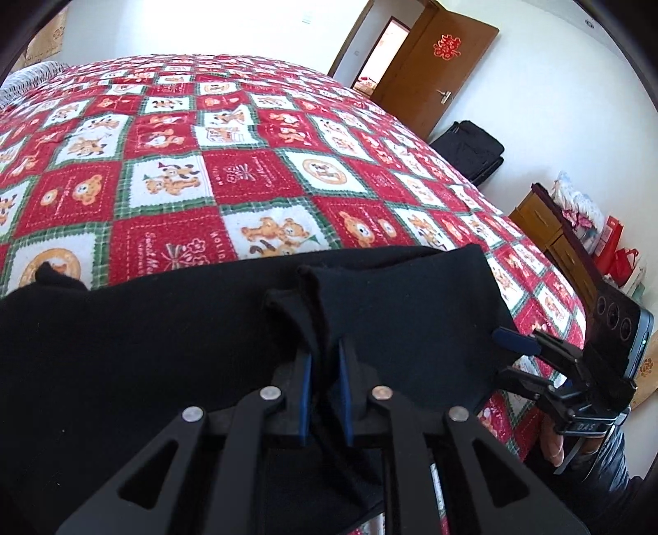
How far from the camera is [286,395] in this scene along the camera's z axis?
0.255 ft

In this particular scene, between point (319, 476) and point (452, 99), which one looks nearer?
point (319, 476)

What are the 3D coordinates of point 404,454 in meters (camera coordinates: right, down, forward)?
(0.021, 0.043, 0.049)

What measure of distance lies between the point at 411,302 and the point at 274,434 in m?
0.125

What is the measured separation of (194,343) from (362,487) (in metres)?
0.107

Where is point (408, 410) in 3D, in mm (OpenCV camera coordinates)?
(27, 39, 66)

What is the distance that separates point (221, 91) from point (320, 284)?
45.9cm

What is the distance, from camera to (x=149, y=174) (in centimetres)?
16.9

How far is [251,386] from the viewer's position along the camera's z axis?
0.336ft

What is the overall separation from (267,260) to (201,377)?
73mm

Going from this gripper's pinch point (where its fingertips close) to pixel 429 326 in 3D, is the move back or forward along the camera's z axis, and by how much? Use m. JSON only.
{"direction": "forward", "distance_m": 0.030}

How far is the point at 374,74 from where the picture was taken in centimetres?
322.6

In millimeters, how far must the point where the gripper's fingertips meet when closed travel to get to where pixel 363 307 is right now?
32

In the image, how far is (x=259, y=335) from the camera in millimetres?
115

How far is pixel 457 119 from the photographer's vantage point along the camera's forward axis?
1.797 metres

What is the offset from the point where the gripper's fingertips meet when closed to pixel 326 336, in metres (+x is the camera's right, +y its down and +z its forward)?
(0.003, -0.009, -0.016)

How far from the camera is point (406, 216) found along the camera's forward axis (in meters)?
0.279

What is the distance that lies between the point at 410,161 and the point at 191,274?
0.509m

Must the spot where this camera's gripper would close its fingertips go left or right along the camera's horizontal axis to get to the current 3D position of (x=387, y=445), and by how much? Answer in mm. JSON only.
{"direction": "right", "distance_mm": 19}

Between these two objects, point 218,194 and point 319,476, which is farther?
point 218,194

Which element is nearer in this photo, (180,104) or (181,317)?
(181,317)

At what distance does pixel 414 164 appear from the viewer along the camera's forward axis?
0.475 meters

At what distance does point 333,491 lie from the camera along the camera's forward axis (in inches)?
3.54

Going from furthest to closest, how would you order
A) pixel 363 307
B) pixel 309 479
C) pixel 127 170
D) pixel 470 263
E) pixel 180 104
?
1. pixel 180 104
2. pixel 470 263
3. pixel 127 170
4. pixel 363 307
5. pixel 309 479

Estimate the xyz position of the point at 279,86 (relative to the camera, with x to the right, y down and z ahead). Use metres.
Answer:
(-0.104, -0.481, 0.483)

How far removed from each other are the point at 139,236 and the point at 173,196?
49mm

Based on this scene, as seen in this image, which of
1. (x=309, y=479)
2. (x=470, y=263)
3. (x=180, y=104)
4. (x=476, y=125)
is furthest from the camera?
(x=476, y=125)
